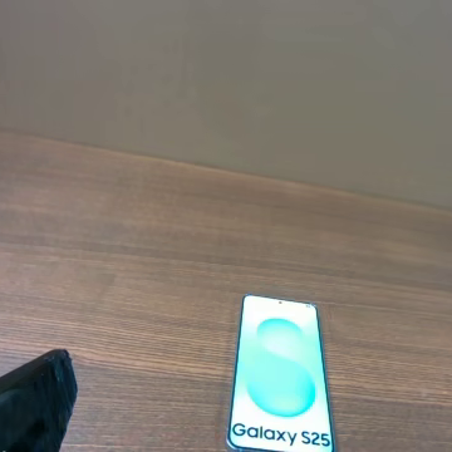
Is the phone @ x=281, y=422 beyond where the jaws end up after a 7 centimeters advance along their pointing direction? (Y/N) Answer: Y
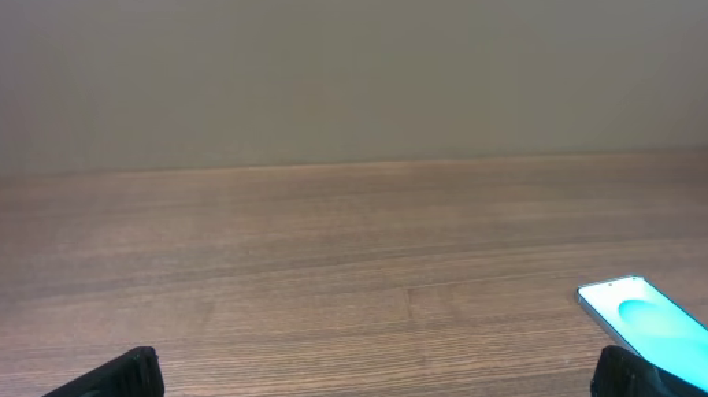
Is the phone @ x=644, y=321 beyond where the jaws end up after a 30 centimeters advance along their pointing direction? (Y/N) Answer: N
